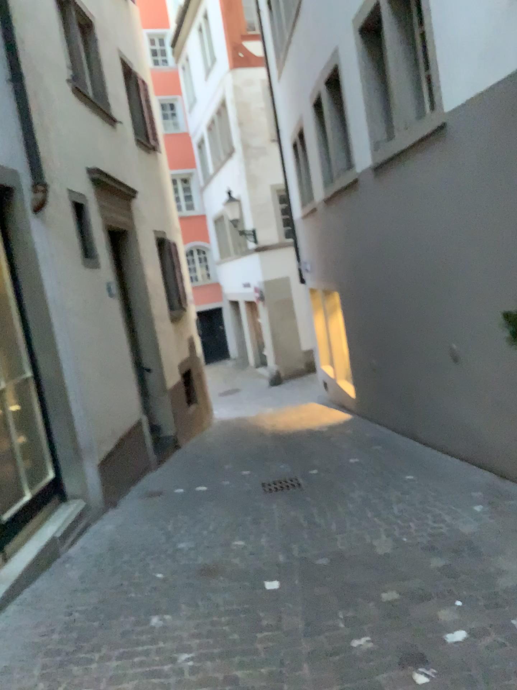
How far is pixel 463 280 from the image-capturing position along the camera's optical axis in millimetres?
4516

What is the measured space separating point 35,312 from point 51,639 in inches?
102

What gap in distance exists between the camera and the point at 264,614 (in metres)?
2.93

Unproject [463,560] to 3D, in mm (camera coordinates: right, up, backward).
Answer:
(1117, -1210, -3143)

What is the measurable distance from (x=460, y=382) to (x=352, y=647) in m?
2.86

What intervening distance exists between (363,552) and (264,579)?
2.07 ft

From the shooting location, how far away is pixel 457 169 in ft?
14.1

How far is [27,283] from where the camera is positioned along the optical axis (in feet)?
15.4

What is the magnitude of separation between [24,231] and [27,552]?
2424mm

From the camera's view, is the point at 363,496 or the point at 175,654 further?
the point at 363,496

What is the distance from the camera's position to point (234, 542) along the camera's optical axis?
4074 millimetres

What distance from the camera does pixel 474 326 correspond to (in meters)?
4.50

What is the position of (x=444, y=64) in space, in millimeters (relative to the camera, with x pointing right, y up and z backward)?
(1365, 1988, -4227)

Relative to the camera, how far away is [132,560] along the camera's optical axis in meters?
3.94

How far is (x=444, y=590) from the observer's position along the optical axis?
112 inches

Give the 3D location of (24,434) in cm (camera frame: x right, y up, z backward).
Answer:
(-178, -74, -442)

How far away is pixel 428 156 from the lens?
15.4ft

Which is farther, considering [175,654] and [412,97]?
[412,97]

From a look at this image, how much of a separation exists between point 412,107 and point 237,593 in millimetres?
3955

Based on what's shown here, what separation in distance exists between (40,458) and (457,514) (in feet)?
10.5
